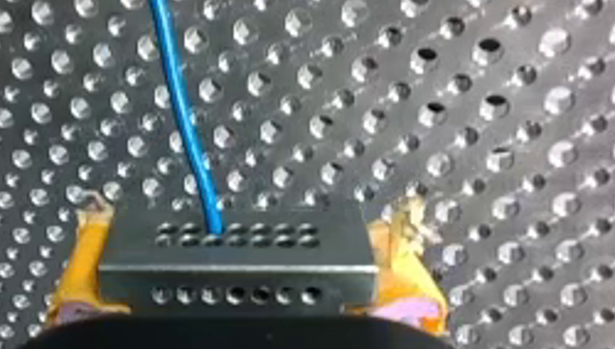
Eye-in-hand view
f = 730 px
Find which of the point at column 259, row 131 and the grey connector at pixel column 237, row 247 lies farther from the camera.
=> The point at column 259, row 131.
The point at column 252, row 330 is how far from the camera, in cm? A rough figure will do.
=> 8 centimeters.
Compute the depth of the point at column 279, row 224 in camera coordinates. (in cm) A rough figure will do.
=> 12 centimeters.
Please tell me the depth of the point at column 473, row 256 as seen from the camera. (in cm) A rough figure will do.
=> 29 centimeters.
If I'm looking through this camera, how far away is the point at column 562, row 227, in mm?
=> 277 millimeters.
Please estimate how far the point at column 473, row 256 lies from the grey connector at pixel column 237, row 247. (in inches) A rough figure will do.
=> 8 inches.
